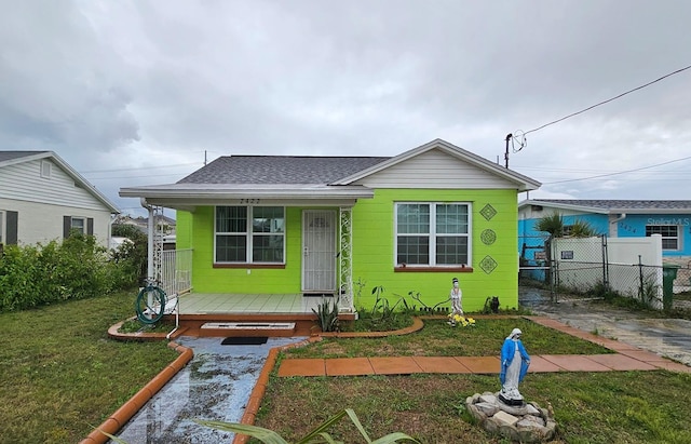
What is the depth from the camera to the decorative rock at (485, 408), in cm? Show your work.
Edges: (475, 403), (498, 410)
Real size across the line of sight ≈ 22.8 cm
Size in pixels = √((498 − 475)² + (410 − 403)²) = 24 px
Focal length ≈ 340 px
Distance = focal length × real size ÷ size in pixels = 340 × 22.8 ÷ 24 = 323.0 cm
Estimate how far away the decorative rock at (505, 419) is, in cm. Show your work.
Edges: (494, 414), (515, 423)
Real size across the line of sight ≈ 20.7 cm
Size in pixels = √((515 − 494)² + (423 − 414)²) = 23 px
Distance = focal length × real size ÷ size in pixels = 340 × 20.7 ÷ 23 = 306.0 cm
